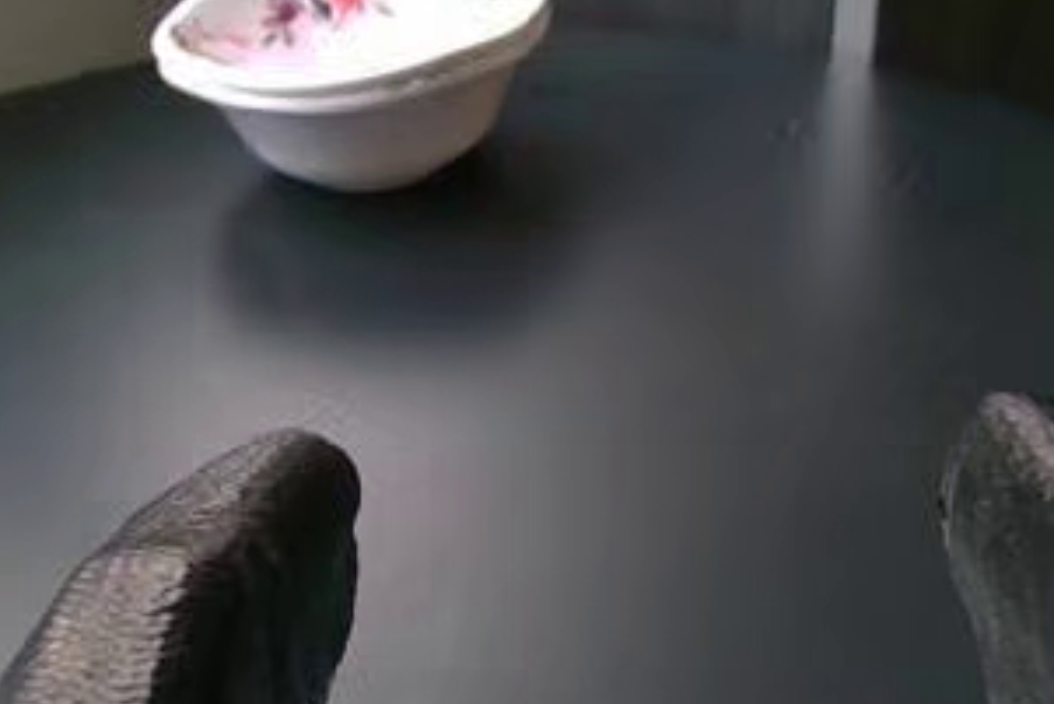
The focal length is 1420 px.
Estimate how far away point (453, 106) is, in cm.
46.5
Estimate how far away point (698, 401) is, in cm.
35.8
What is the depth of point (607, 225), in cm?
44.1
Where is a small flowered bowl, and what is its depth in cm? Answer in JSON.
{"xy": [351, 36], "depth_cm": 53.7}
